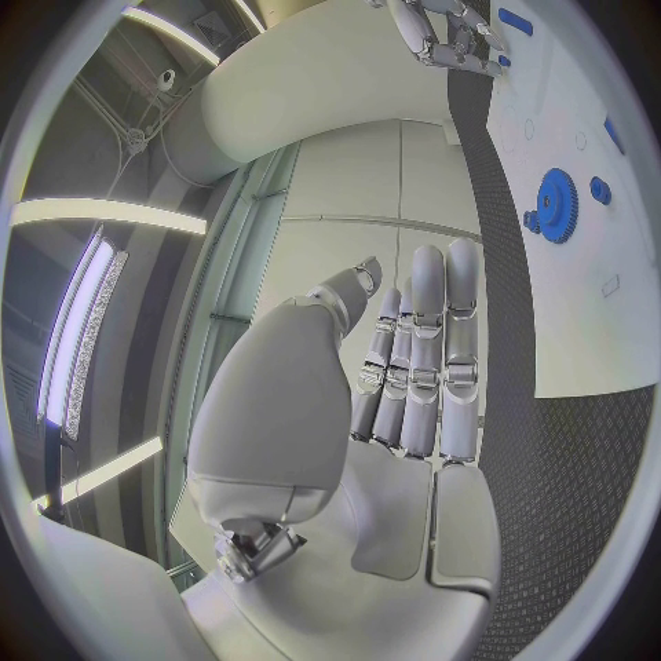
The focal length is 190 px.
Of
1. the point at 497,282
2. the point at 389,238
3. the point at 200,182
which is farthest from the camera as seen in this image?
the point at 200,182

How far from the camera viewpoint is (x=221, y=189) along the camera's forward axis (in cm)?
149.6

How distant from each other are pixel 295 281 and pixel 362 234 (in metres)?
0.512

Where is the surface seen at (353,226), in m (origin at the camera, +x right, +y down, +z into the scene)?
(0.128, -0.573, 1.182)

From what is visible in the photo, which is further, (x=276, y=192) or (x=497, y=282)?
(x=276, y=192)

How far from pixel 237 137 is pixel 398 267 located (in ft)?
5.057

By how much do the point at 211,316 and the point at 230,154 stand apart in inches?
47.92

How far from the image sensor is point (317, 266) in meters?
1.198

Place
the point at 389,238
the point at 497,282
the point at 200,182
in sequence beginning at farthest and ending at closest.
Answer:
the point at 200,182, the point at 389,238, the point at 497,282

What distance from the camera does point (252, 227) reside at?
1.681 meters

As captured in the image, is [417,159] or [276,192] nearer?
[417,159]

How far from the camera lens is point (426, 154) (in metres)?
1.106

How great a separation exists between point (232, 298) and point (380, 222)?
4.517ft

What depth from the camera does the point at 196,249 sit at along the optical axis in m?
1.301

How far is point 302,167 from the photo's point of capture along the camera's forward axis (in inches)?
56.55

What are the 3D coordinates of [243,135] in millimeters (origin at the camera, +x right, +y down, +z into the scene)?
(-751, -1300, 1111)

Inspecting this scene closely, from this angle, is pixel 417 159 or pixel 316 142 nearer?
pixel 417 159

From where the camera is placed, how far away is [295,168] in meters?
1.460

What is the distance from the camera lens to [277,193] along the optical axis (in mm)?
1642

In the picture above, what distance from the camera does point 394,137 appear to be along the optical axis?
1.213 m

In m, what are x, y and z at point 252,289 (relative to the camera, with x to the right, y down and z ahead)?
(-0.707, -0.297, 1.519)

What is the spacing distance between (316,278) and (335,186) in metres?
0.647

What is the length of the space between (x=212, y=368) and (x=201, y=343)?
20.6 centimetres
